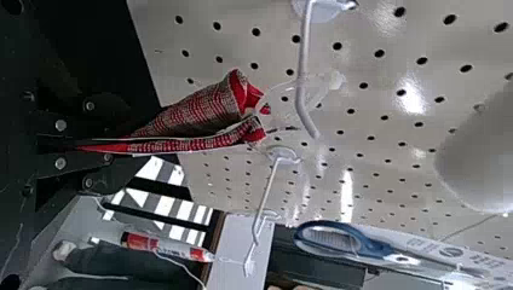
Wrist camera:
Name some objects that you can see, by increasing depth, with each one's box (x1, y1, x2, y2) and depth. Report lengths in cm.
- white round object: [434, 82, 513, 214]; 10.8 cm
- white pegboard: [128, 0, 513, 257]; 18.4 cm
- blue-handled scissors: [294, 220, 489, 278]; 24.3 cm
- white metal hook: [243, 146, 300, 277]; 29.5 cm
- red and white tube: [120, 232, 215, 262]; 39.3 cm

